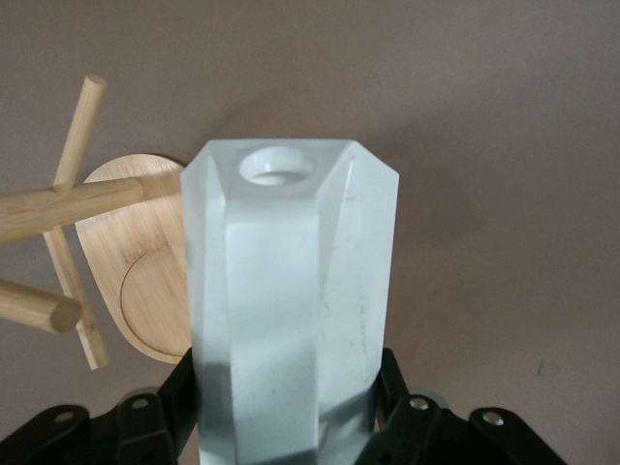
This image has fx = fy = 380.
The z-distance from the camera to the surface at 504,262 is 0.416 meters.
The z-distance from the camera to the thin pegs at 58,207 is 0.218 meters.
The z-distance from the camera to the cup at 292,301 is 0.091 meters.
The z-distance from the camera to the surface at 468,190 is 0.396 meters.
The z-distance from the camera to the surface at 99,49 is 0.336 meters.
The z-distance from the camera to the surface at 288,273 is 0.089 meters.
